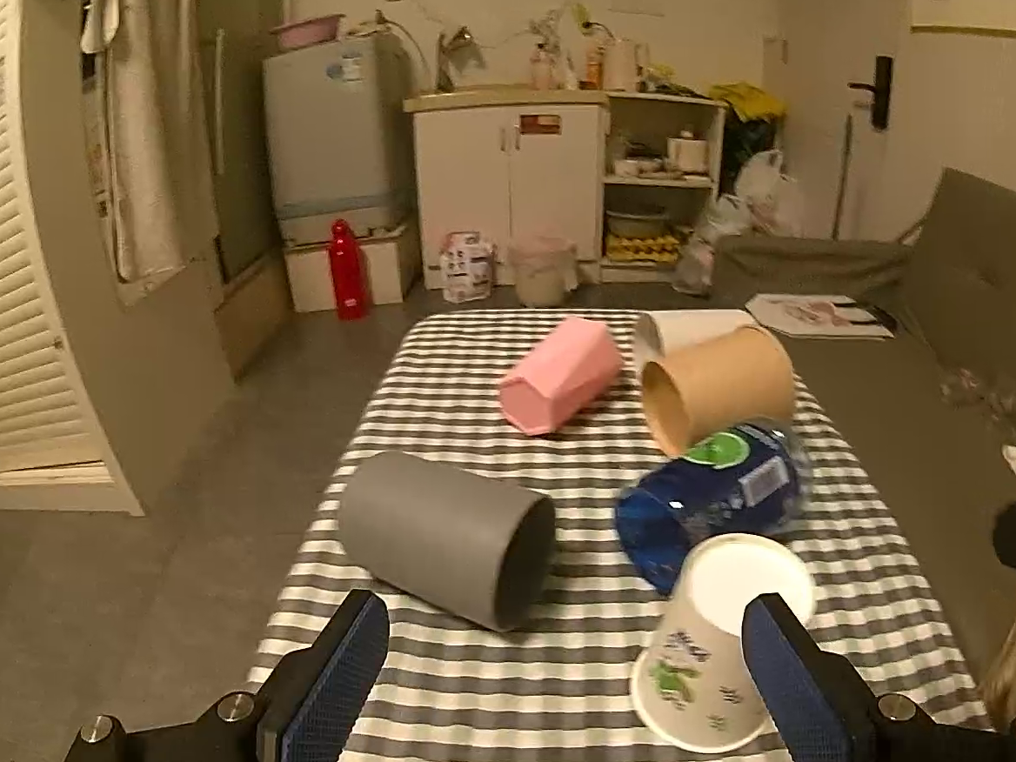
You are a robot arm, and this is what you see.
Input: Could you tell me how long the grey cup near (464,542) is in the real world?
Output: 11.6 cm
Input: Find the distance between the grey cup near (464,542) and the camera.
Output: 23.1 cm
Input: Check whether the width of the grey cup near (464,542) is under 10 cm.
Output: yes
